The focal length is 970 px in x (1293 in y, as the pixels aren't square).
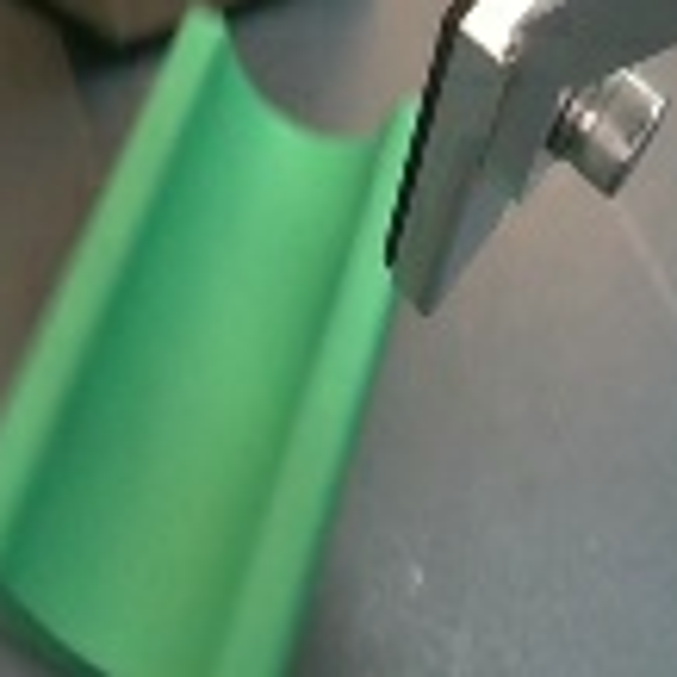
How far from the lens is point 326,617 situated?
0.201 m

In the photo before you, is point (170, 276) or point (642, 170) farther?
point (642, 170)

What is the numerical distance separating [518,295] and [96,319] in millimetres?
101

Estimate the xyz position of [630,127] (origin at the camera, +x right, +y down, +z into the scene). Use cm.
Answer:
(3.4, -1.9, 12.1)

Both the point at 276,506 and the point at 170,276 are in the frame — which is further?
the point at 170,276

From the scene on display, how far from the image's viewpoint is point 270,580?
16.6cm

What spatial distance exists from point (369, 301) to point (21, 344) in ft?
0.268

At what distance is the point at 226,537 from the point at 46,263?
7.4 cm

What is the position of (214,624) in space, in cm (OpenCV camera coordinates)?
(-2.2, 3.7, 17.2)

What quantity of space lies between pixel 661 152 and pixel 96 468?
15.2 centimetres

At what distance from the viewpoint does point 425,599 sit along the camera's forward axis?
0.205 m

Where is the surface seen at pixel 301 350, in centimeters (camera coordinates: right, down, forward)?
(-0.8, 0.2, 19.5)

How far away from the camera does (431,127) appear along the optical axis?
0.421ft

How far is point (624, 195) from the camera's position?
0.247m

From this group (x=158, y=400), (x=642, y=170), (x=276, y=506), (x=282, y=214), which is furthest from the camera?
(x=642, y=170)

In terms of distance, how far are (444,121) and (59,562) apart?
9.6cm

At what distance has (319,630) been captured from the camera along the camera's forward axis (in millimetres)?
200

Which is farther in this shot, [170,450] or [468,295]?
[468,295]

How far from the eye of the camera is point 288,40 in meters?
0.255

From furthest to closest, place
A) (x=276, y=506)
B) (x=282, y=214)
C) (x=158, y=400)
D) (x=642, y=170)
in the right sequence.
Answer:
(x=642, y=170), (x=282, y=214), (x=158, y=400), (x=276, y=506)

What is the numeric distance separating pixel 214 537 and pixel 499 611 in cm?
6.0

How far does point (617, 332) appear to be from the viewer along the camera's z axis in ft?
0.764

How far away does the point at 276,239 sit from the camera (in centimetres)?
21.0
